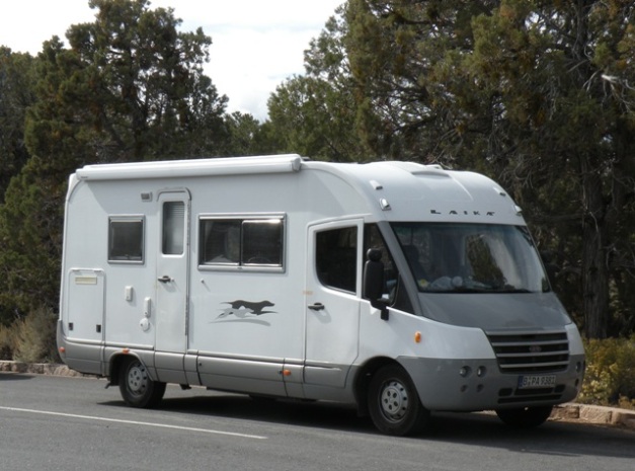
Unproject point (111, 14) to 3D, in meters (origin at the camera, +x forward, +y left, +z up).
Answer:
(24.44, 4.13, 4.44)

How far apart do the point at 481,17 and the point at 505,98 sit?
1179 millimetres

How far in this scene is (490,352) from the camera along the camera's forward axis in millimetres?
11703

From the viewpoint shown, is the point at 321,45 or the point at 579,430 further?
the point at 321,45

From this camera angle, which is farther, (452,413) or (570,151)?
(570,151)

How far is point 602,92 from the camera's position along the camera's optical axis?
55.3 ft

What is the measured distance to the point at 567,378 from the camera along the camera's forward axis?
12.2 meters

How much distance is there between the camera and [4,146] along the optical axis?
30.1 meters

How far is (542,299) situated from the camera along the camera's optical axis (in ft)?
41.4

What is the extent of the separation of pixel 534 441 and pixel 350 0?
9.51m

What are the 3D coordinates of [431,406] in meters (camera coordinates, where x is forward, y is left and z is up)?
(11.77, -1.11, -1.66)

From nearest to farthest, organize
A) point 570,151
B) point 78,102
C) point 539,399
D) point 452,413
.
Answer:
point 539,399 < point 452,413 < point 570,151 < point 78,102

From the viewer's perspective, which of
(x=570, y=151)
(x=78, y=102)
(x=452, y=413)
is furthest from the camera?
(x=78, y=102)

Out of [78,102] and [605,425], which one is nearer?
[605,425]

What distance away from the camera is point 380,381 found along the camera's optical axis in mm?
12375

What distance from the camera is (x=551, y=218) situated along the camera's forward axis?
1848 centimetres

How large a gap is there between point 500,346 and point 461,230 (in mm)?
1492

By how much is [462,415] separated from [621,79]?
499 centimetres

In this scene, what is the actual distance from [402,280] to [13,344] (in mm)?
13638

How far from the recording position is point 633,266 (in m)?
18.6

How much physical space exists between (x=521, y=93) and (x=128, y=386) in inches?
256

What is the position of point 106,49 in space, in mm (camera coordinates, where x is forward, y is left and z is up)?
(24375, 4226, 3738)

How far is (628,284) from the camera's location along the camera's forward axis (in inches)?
794
